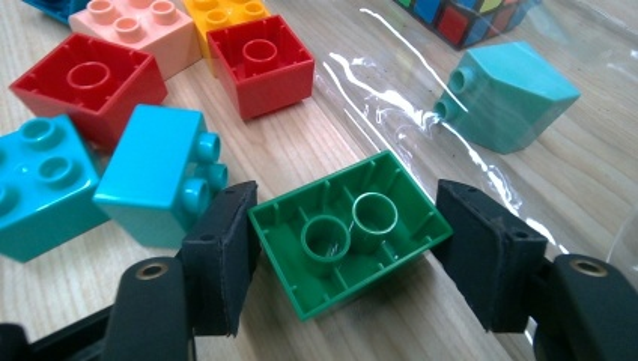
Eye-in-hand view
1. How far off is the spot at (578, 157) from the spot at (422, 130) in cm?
roughly 6.9cm
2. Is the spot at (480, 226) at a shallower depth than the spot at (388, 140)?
yes
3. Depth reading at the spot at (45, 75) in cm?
roughly 10.8cm
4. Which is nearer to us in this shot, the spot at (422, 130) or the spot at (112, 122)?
the spot at (112, 122)
